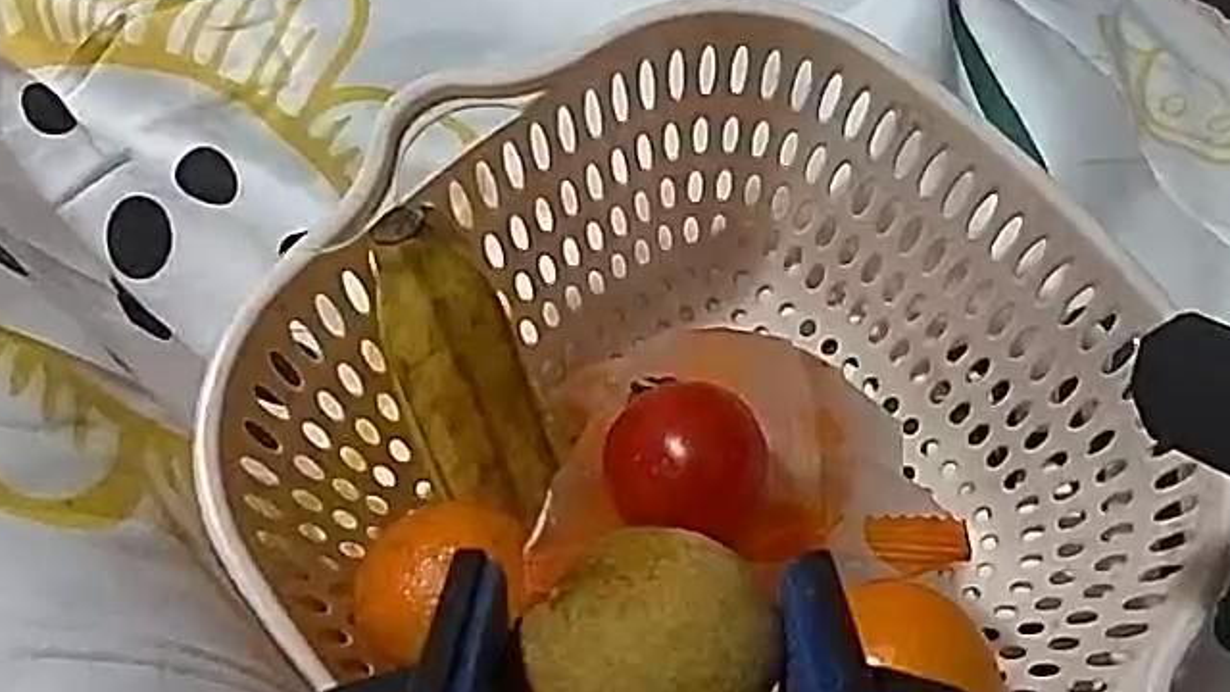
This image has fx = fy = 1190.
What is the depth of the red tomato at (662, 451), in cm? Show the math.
True size ≈ 2.6 cm
Endpoints: (606, 441), (765, 470)
Apparent size = sqrt((765 - 606)^2 + (470 - 441)^2) = 162 px
Depth = focal length * true size / apparent size = 1190 * 2.6 / 162 = 19.1 cm
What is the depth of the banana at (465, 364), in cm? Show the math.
True size ≈ 2.5 cm
Endpoints: (395, 390), (518, 345)
Apparent size = sqrt((518 - 395)^2 + (390 - 345)^2) = 131 px
Depth = focal length * true size / apparent size = 1190 * 2.5 / 131 = 22.7 cm
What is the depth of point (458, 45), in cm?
30.8
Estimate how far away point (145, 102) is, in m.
0.29
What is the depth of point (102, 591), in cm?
14.9
